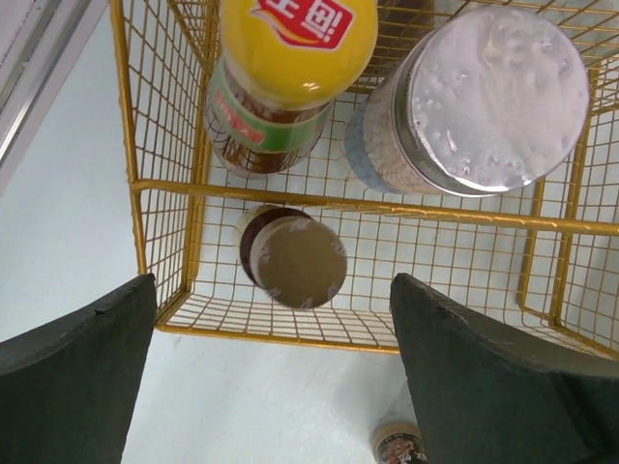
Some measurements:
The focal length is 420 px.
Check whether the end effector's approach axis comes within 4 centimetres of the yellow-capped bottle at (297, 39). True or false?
false
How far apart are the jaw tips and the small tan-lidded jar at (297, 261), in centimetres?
I estimate 2.7 centimetres.
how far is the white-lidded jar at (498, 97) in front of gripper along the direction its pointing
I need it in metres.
That'd be 0.031 metres.
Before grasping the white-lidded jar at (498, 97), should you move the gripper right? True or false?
true
